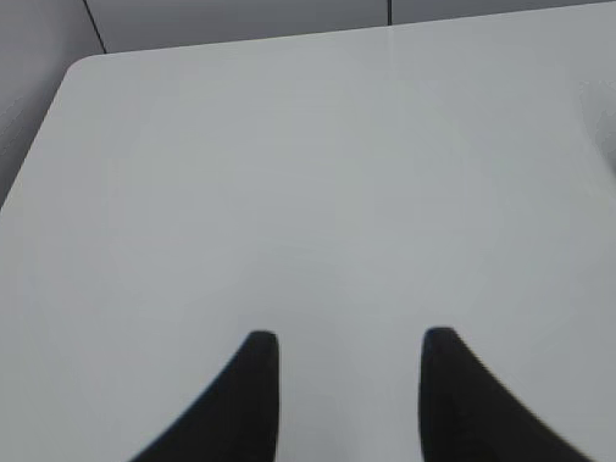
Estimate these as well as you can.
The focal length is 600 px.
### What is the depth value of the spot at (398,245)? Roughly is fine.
44cm

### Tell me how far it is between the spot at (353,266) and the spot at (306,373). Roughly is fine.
9cm

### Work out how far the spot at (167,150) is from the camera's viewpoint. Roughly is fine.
54cm

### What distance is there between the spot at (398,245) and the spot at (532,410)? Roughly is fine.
14cm

